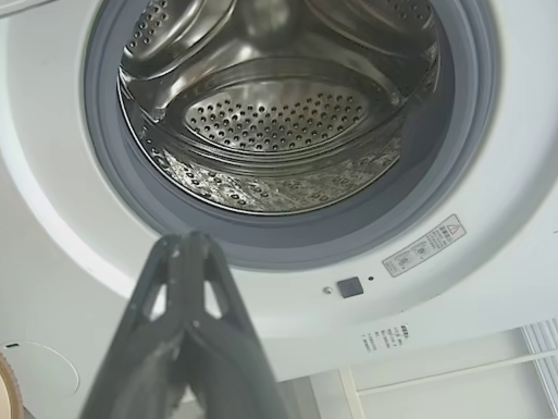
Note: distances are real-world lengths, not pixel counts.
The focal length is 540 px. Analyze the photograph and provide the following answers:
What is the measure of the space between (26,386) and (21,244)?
0.773ft

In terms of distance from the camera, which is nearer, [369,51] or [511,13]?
[511,13]

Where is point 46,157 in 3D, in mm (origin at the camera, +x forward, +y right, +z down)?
(481, -220, -50)

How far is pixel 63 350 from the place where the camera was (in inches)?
23.63

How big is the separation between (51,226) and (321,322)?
0.302 metres

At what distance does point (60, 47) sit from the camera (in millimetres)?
431

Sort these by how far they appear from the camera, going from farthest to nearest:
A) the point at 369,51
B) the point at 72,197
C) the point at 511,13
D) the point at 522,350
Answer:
the point at 522,350, the point at 369,51, the point at 72,197, the point at 511,13

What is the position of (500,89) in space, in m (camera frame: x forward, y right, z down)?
(0.463, 0.177, -0.097)

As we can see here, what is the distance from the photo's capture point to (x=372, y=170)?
0.561 m

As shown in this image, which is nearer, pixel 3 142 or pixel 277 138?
pixel 3 142

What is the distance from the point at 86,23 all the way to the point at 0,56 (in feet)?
0.265

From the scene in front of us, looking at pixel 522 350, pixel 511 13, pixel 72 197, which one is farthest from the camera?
pixel 522 350

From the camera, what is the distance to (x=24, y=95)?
1.474 ft

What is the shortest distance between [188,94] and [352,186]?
40.1 cm

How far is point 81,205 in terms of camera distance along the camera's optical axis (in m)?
0.509

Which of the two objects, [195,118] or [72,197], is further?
[195,118]

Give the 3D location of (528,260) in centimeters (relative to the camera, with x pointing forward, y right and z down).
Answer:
(53.8, 23.0, 4.9)

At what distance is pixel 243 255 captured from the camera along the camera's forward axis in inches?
21.65

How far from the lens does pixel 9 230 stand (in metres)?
0.504

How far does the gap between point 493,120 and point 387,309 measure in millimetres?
215

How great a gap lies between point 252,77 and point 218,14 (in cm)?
11.1

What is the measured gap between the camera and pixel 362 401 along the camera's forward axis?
6.845 ft

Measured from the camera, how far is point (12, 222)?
499 mm
